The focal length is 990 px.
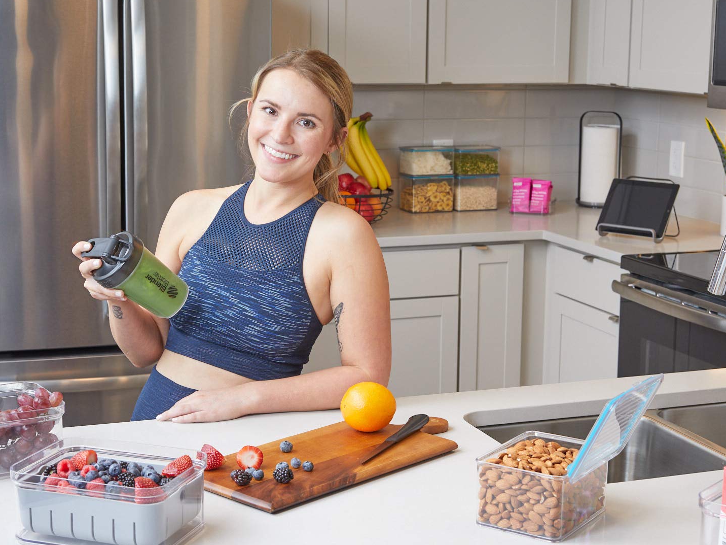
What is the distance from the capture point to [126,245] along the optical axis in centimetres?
136

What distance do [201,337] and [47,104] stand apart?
4.09 ft

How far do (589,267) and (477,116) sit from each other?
1.04 metres

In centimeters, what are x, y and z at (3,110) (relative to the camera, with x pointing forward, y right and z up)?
(273, -99, 44)

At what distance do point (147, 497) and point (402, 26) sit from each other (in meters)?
2.79

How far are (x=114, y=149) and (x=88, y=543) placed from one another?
185cm

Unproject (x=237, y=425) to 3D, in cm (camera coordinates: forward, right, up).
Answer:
(156, -20, -24)

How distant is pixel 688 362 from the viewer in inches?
111

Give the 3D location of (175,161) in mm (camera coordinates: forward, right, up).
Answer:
(2884, -546, 324)

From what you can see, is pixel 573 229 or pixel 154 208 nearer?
pixel 154 208

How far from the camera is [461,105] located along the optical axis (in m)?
4.07

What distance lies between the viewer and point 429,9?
12.0 feet

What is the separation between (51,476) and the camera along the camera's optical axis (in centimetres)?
116

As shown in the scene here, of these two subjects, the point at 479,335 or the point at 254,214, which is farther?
the point at 479,335

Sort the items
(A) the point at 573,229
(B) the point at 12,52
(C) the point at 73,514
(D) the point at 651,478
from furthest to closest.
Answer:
(A) the point at 573,229
(B) the point at 12,52
(D) the point at 651,478
(C) the point at 73,514

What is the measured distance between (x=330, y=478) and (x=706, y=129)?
2.83 metres

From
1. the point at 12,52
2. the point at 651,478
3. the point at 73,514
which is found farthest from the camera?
the point at 12,52

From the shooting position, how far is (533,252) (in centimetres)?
358

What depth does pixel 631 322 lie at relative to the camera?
307 cm

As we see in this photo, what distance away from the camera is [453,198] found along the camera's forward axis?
3930mm

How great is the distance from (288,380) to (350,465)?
308mm

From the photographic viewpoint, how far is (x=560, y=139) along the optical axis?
4248 mm

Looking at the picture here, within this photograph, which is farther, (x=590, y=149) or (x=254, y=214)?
(x=590, y=149)
